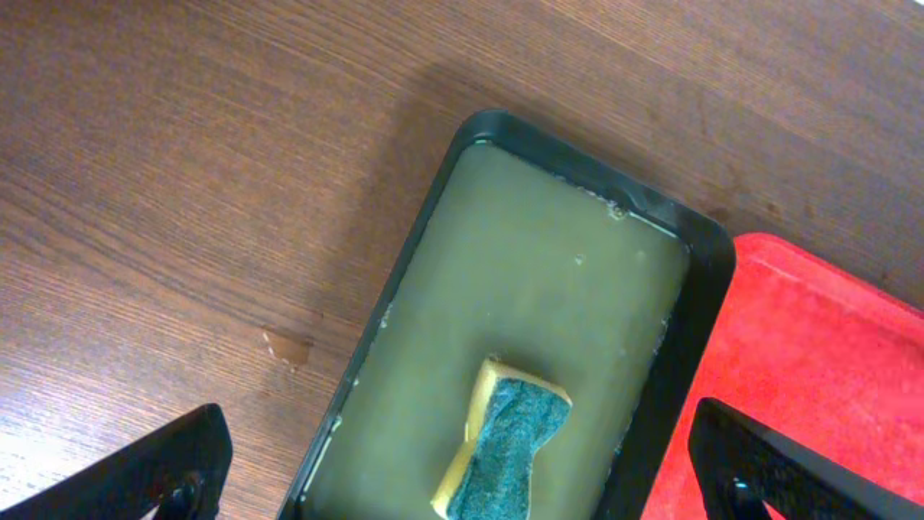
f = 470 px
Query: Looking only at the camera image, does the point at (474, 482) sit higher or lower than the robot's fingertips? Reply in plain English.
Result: In the camera image, the point at (474, 482) appears lower than the robot's fingertips.
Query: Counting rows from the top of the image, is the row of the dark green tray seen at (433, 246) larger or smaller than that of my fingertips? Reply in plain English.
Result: The row number is smaller for the dark green tray seen at (433, 246).
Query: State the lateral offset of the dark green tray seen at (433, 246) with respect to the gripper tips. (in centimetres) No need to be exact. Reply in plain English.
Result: It's 2 cm left.
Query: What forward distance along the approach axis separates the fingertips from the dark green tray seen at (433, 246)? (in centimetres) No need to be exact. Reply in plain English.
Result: 20 cm more.
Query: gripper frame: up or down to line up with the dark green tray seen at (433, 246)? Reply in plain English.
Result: Go down.
